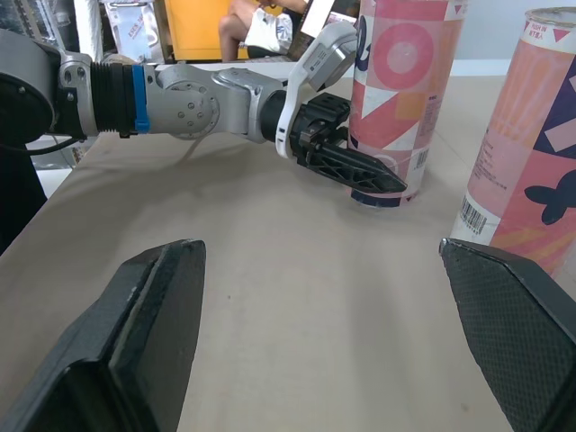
For this photo, is point column 329, row 31 or point column 535, row 247 closer to the camera? Point column 535, row 247.
What's the range from the camera to point column 336, row 186? Roughly is fine. 0.31 meters.
Guess how far point column 46, row 247 is from the lens. Roughly is fine. 0.25 meters.
How far away does point column 545, row 302 sit from the point where this was shot? Roughly is fine. 0.06 meters.
Tell me how far into the scene point column 388, row 186 sits, measured from the camera. Roughly is fine. 0.27 meters.
